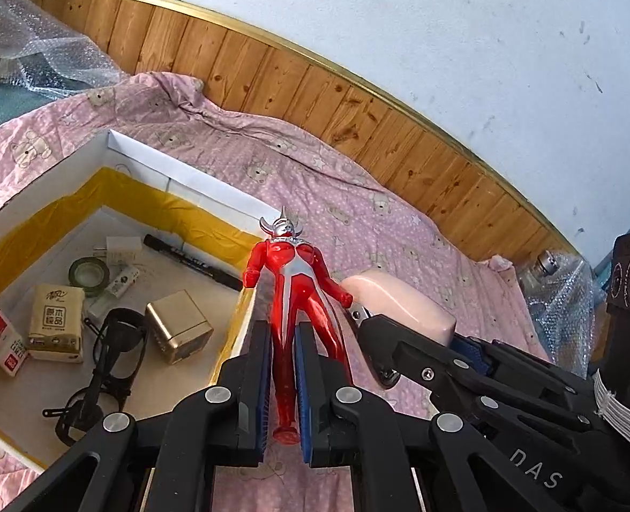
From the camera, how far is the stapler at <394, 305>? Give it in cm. ~14.5 cm
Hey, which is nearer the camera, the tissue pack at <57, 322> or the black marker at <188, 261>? the tissue pack
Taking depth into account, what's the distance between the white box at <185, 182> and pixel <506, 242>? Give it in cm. ~84.0 cm
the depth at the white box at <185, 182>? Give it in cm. ~32.4 cm
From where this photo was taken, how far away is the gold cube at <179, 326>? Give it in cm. ~27.9 cm
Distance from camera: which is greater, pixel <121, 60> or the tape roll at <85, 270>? pixel <121, 60>
